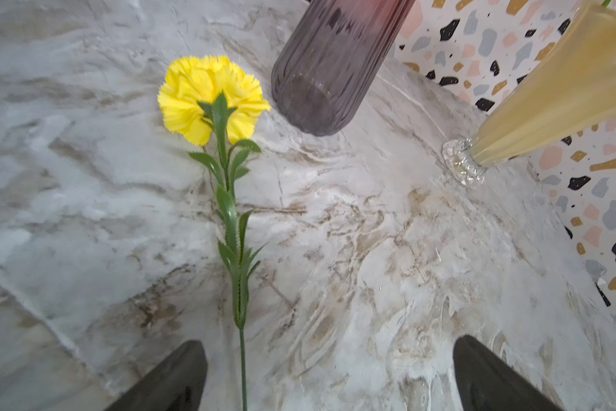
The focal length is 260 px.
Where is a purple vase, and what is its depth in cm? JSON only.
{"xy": [334, 52], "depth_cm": 23.4}
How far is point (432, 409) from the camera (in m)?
0.22
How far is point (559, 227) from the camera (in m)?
0.57
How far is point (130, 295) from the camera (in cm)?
15.2
